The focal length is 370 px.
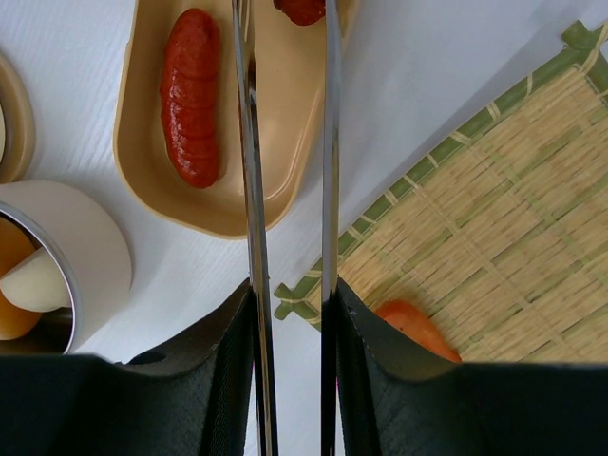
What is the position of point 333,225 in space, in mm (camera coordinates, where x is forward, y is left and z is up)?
(222, -18, 3)

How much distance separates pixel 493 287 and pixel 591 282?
0.06m

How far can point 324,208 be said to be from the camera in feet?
0.75

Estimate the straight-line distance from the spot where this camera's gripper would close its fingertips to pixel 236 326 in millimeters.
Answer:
58

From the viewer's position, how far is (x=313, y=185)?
0.23 meters

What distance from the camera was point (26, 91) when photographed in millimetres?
235

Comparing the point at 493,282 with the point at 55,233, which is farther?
the point at 493,282

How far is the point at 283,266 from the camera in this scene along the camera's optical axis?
0.808ft

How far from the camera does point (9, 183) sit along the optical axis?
0.22 meters

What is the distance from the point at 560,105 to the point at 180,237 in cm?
23.4

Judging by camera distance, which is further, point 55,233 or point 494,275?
point 494,275

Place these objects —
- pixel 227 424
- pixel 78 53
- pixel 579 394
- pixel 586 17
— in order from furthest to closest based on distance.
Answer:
1. pixel 78 53
2. pixel 586 17
3. pixel 227 424
4. pixel 579 394

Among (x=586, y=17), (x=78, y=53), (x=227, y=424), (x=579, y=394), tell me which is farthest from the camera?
(x=78, y=53)

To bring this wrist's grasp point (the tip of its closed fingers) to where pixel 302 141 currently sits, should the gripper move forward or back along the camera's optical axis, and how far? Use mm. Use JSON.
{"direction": "forward", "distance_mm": 70}

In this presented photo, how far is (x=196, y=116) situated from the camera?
203mm

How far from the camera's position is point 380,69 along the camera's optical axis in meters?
0.21

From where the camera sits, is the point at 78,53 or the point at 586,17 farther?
the point at 78,53

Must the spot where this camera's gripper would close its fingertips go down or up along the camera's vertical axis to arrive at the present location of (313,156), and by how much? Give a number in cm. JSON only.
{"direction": "up", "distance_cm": 6.5}

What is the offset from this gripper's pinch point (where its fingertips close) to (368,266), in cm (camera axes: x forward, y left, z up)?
(8.2, -4.4, -0.2)

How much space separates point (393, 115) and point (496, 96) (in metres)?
0.06

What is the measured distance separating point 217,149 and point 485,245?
17.0 cm

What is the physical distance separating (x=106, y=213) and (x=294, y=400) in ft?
0.62

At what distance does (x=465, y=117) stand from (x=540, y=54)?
0.153 ft

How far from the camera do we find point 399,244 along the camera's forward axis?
22.6cm

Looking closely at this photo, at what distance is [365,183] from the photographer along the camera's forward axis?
224 millimetres

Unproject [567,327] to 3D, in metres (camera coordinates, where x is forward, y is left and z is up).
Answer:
(0.231, -0.166, -0.060)

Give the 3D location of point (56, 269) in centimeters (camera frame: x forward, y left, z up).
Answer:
(20.9, 14.0, -2.2)
